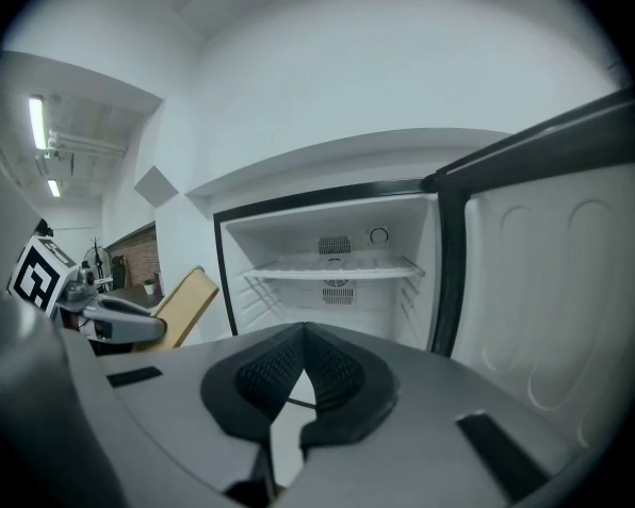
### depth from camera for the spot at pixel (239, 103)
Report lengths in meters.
0.506 m

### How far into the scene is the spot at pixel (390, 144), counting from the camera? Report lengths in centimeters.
47.3 cm

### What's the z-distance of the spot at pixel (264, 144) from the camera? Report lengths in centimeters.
51.0 cm

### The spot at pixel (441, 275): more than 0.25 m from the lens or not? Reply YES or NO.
NO

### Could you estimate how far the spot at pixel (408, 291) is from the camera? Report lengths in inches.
12.8 in

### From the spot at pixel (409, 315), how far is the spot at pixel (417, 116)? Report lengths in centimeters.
56.9 cm

